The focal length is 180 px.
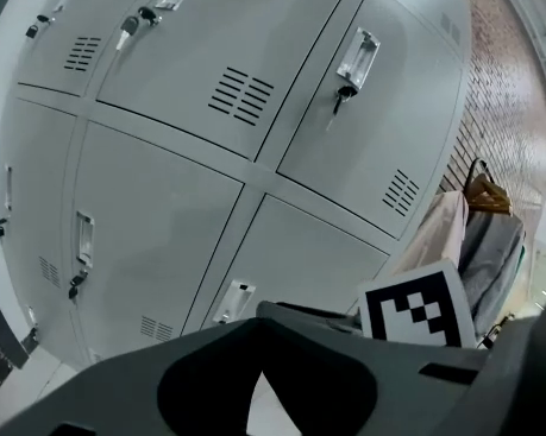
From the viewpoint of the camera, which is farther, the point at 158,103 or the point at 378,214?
the point at 378,214

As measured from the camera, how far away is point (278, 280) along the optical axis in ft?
0.927

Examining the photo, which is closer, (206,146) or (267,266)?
(206,146)

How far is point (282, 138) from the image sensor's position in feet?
0.728

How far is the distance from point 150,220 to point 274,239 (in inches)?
7.23

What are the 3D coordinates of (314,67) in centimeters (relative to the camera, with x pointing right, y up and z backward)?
(5.8, 20.3, -19.9)

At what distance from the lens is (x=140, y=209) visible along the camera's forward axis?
0.721ft

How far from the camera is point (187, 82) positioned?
0.604 ft

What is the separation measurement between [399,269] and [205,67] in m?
0.777

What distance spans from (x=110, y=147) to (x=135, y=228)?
12.5 cm

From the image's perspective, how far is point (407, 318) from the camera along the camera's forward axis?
0.082 meters

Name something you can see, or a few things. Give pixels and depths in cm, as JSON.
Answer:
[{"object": "lockers", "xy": [182, 163], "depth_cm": 21.2}]

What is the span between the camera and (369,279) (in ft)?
1.022

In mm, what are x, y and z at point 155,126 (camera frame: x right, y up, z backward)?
(-152, 122, -193)

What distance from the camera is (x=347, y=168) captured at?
24.4cm

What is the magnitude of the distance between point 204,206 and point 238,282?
13.3cm

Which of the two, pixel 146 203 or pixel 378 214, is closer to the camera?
pixel 146 203

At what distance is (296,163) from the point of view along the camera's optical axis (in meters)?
0.233
